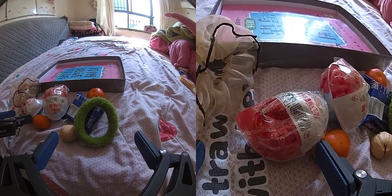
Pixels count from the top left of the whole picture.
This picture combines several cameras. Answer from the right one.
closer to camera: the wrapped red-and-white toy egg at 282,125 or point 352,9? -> wrapped red-and-white toy egg at 282,125
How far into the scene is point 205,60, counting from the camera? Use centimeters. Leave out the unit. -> 10.1
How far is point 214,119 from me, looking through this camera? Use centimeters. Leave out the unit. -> 13.0
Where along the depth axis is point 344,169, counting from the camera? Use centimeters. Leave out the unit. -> 8.2
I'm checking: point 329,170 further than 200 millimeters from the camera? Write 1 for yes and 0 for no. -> 0
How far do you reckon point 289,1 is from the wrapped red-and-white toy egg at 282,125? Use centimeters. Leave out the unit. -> 33.7
